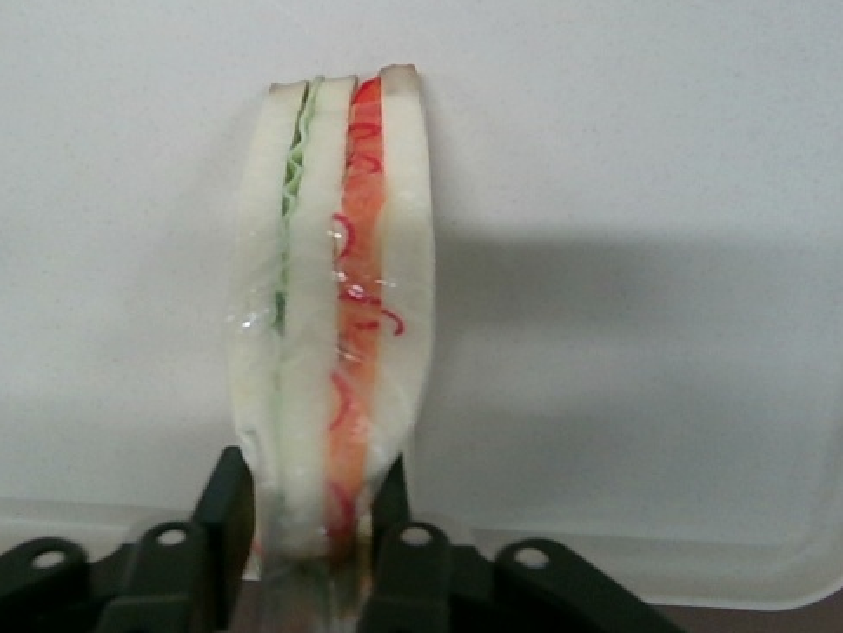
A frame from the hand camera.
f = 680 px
Query: Along the gripper's forward direction, how far do the fingertips have left to the white tray at (x=673, y=99)?
Result: Something like 58 millimeters.
Query: what's the side-to-side gap from the fingers to the white tray at (x=673, y=99)
Result: Just about 107 millimeters right.
